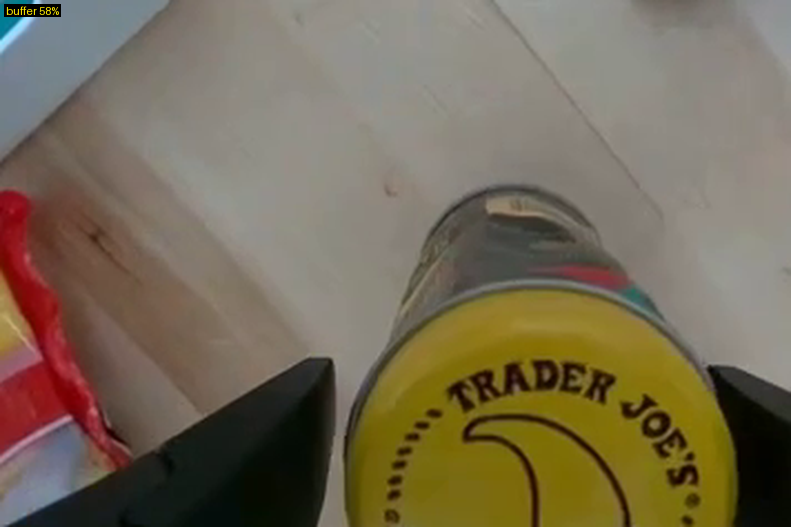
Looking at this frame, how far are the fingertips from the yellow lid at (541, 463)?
2.7 centimeters
